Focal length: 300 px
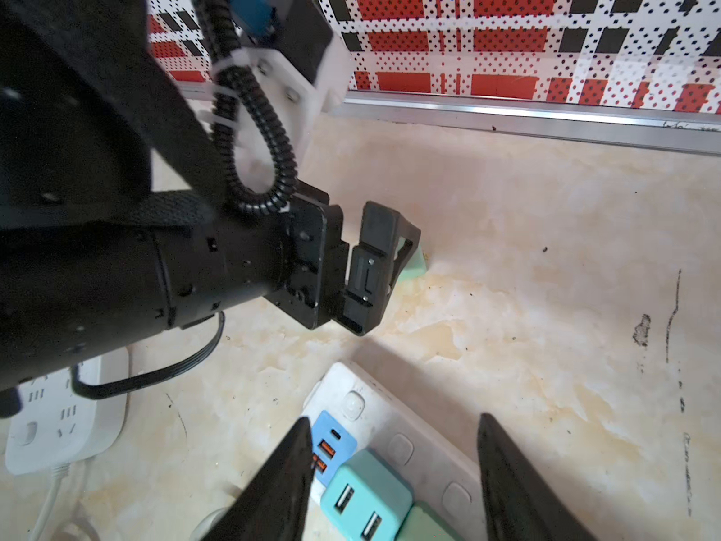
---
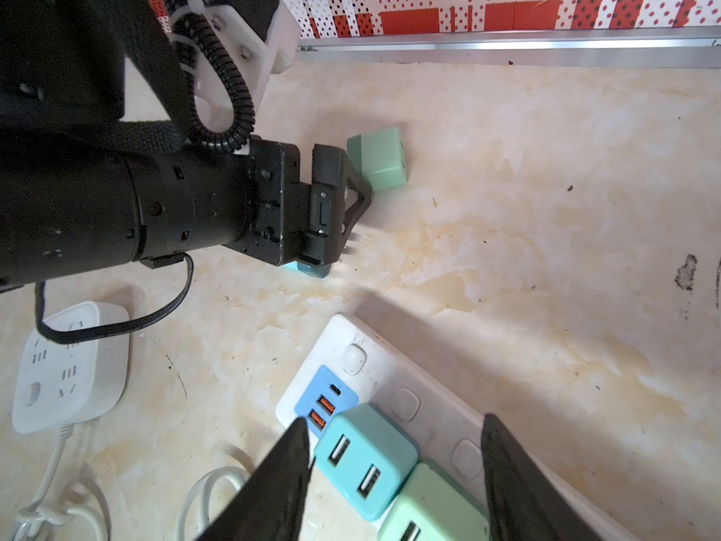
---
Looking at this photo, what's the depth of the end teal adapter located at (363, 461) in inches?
about 5.3 inches
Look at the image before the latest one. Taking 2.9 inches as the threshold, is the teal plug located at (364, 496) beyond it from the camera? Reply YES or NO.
YES
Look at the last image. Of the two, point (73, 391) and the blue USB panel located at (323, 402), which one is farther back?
point (73, 391)
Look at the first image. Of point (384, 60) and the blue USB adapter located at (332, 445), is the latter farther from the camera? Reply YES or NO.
NO
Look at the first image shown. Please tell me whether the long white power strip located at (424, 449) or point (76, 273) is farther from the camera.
the long white power strip located at (424, 449)
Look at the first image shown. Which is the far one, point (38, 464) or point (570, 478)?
point (38, 464)
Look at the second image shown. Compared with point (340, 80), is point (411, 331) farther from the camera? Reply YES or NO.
NO
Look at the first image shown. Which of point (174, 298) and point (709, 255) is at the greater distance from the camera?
point (709, 255)
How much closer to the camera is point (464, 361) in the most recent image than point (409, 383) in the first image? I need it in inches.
1.5 inches
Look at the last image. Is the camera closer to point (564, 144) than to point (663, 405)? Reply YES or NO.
NO
